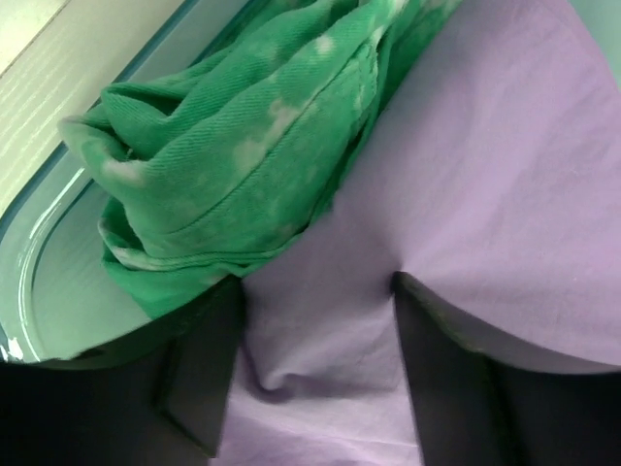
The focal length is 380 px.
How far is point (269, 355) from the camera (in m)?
0.14
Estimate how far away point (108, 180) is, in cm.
10.4
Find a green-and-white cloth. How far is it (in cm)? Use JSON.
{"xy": [233, 165], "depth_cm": 10.7}
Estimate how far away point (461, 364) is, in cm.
7.8
